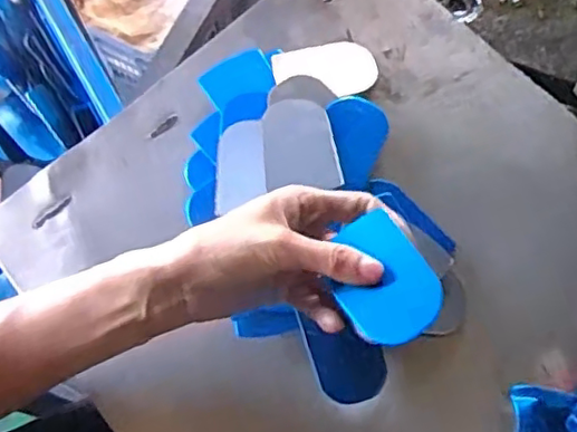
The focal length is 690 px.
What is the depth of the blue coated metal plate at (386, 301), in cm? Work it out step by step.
Opposite edges: (345, 224), (417, 337)
Real size ≈ 6.5 cm
Size in pixels = sqrt((417 - 345)^2 + (337 - 224)^2) = 134 px
Distance from the camera = focal length * real size / size in pixels = 690 * 6.5 / 134 = 33.5 cm
